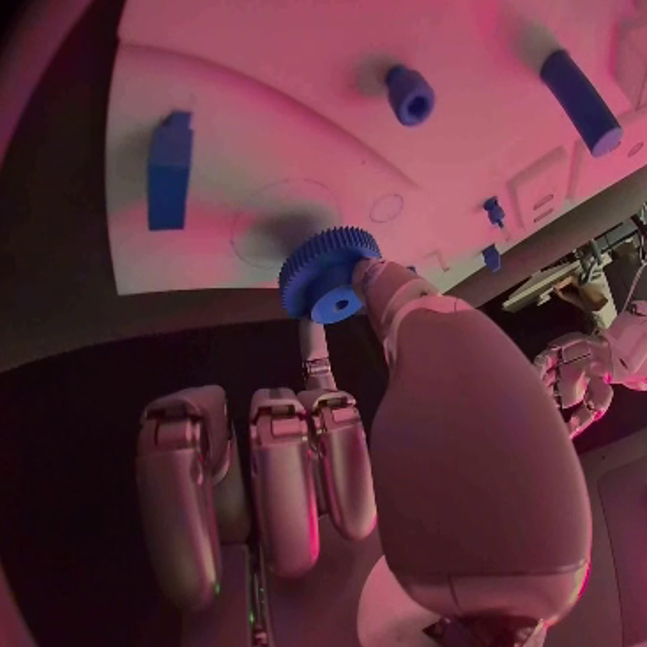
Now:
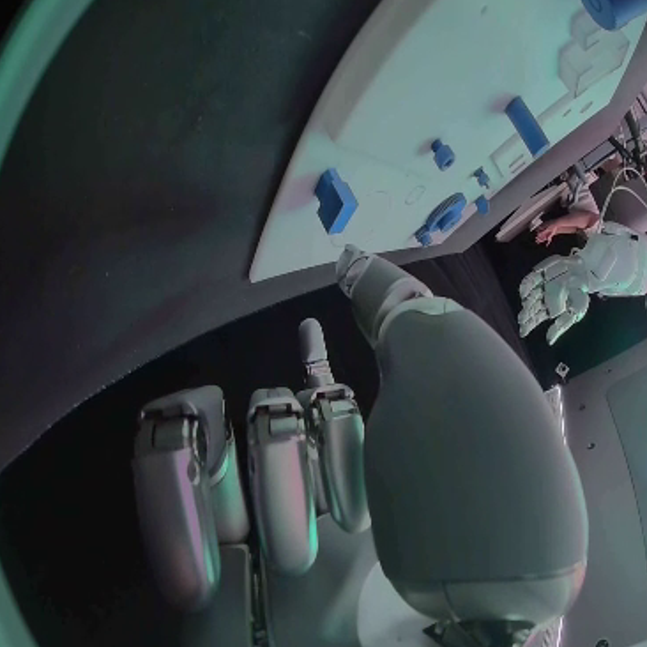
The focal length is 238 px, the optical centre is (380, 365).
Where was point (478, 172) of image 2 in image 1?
[490, 203]
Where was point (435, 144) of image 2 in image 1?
[397, 75]
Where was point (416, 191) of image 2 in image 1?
[388, 203]
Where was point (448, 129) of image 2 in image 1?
[426, 55]
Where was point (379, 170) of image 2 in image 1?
[298, 134]
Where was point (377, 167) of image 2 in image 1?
[292, 125]
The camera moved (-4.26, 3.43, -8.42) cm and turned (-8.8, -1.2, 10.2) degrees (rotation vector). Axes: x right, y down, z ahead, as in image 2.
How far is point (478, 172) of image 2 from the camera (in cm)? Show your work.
Same point in image 1: (490, 203)
Lens distortion: too large to triangulate
Depth ~ 23.0 cm
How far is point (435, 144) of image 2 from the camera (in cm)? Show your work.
Same point in image 1: (397, 75)
Lens distortion: too large to triangulate
Depth ~ 12.6 cm
